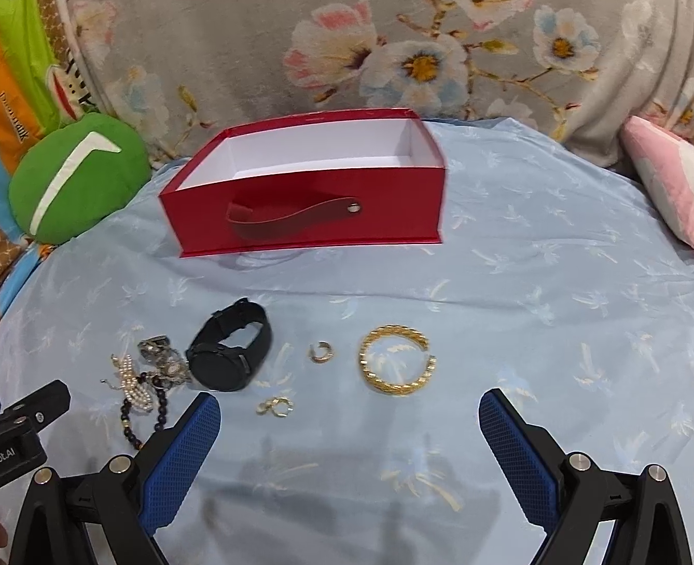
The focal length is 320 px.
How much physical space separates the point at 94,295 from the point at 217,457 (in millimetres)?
316

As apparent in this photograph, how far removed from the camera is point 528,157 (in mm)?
512

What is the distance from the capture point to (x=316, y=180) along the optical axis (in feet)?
1.022

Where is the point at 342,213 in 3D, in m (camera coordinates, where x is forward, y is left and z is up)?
(0.334, 0.005, 0.073)

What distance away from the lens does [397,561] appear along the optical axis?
5.12 inches

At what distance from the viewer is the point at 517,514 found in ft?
0.458

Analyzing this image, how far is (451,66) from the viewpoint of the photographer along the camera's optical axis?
500 mm

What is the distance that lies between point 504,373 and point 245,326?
0.224 metres

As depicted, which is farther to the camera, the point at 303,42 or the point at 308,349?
the point at 303,42

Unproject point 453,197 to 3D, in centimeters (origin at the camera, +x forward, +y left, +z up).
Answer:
(44.2, -15.5, 12.7)

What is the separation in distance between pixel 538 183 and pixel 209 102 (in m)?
0.658

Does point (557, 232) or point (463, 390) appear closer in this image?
point (463, 390)

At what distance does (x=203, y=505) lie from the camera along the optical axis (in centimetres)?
15.9

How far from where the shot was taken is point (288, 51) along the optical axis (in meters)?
0.485

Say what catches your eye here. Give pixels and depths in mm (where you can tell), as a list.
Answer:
- black watch (230, 355): 211 mm
- gold twisted bangle (396, 360)
- pale blue cloth (556, 295): 280 mm
- red box (307, 212): 317 mm
- pink plush (691, 197)
- small hoop earring (321, 352)

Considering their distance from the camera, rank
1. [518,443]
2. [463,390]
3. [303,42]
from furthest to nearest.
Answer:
[303,42] → [463,390] → [518,443]

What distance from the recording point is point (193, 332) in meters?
0.278

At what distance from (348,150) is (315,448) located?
47.3 cm
